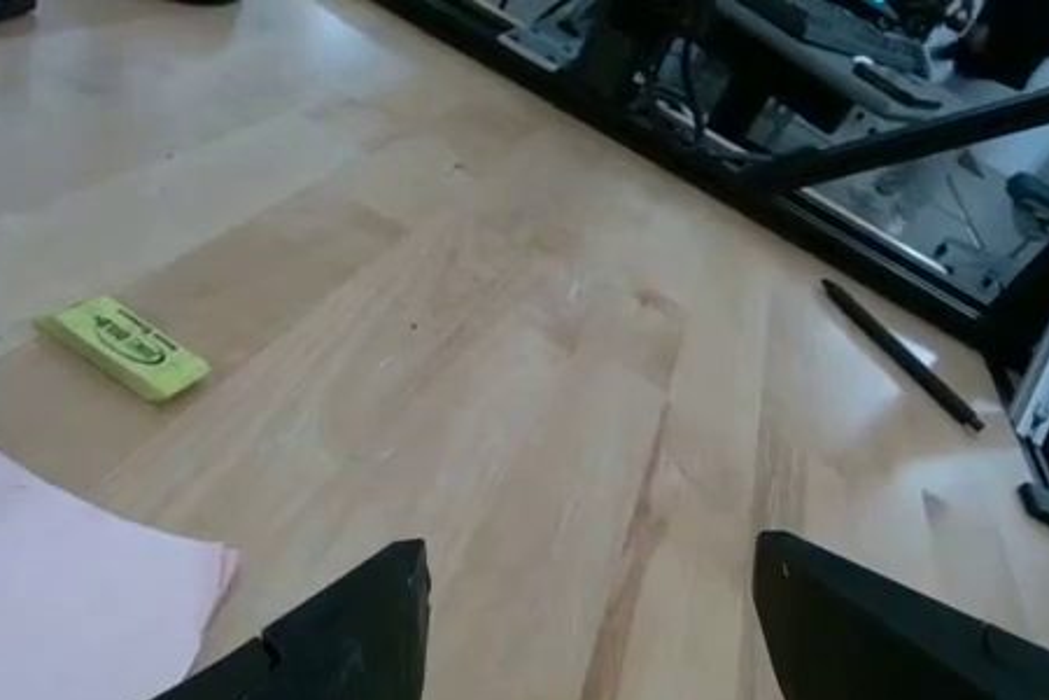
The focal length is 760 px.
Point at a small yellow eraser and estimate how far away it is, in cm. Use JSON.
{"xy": [99, 327], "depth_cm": 22.2}
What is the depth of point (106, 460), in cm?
19.8
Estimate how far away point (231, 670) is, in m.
0.067
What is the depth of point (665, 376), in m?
0.348
